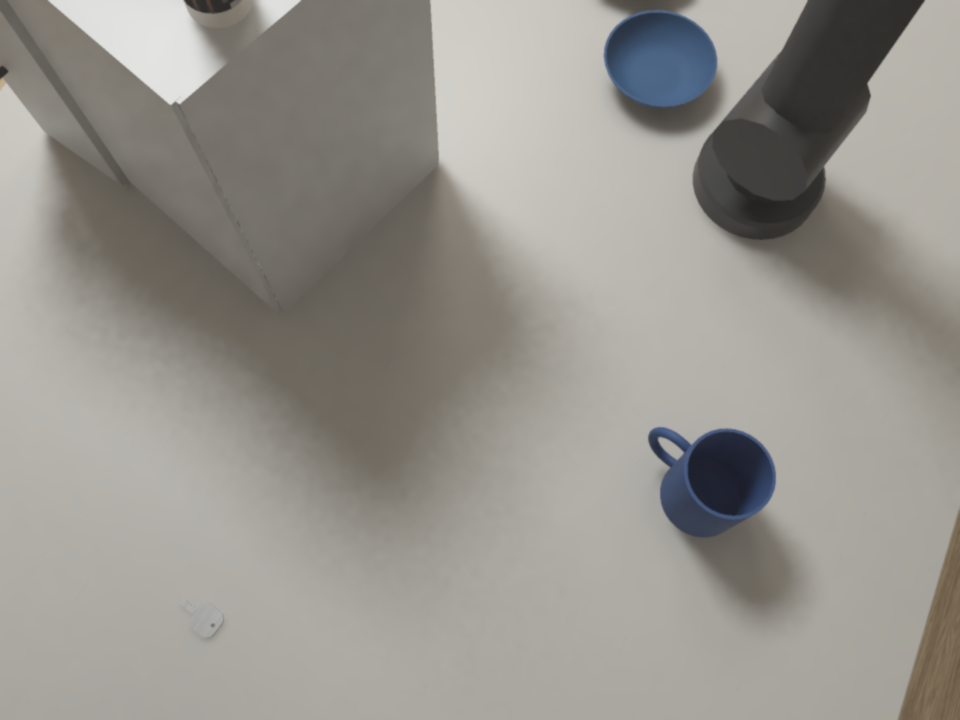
Operator: How much distance separates the camera from the mug at [715, 479]?
Robot: 94.1 cm
Operator: 59 cm: is the bowl at [660, 58] farther than that from the camera?
Robot: yes
Operator: Given pixel [758, 173] and pixel [633, 60], return the one closer to the camera.
Robot: pixel [758, 173]
Operator: pixel [422, 192] further than 200 cm from cam
Robot: no
Operator: How far back from the lens is pixel [426, 91]?
Robot: 91.2 cm
Operator: If I'm looking through this camera, how far away is pixel [701, 377]?
Robot: 98.0 cm
Operator: Tell me the distance from the viewpoint to pixel [147, 197].
Robot: 103.9 cm
